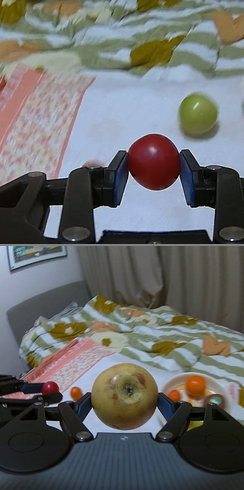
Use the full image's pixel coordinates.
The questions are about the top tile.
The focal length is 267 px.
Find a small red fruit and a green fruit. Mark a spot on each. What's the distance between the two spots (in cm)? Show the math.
Small red fruit: pixel (153, 161), depth ≈ 13.6 cm
Green fruit: pixel (198, 114), depth ≈ 34.2 cm
Offset across the image ≈ 5.8 cm
Depth offset = 34.2 - 13.6 = 20.6 cm
Straight-line distance = √(offset across the image² + depth offset²) = √(5.8² + 20.6²) = 21.4 cm
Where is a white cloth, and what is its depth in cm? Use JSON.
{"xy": [126, 112], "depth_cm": 40.9}
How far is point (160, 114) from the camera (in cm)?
40.0
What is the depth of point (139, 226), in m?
0.268
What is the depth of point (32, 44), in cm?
92.4
